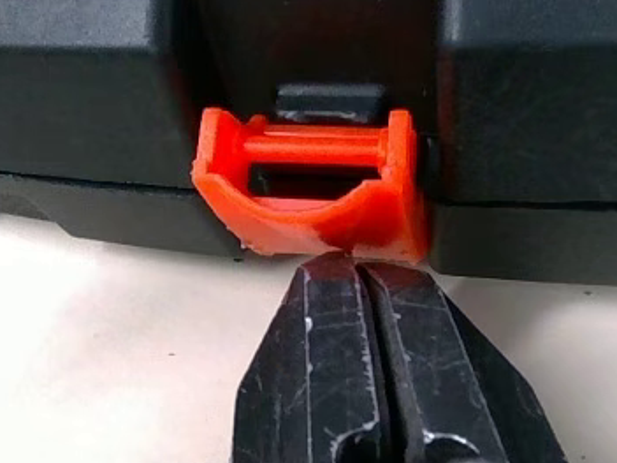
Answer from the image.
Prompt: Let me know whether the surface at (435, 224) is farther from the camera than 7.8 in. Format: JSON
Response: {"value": false}

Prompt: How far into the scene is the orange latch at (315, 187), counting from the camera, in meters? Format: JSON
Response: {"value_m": 0.09}

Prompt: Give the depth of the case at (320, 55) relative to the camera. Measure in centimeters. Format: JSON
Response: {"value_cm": 9}

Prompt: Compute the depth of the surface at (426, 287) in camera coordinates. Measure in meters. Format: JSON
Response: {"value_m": 0.08}

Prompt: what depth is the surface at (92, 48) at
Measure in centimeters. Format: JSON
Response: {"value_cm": 8}

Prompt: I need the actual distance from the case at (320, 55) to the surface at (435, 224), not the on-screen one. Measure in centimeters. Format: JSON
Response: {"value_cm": 3}

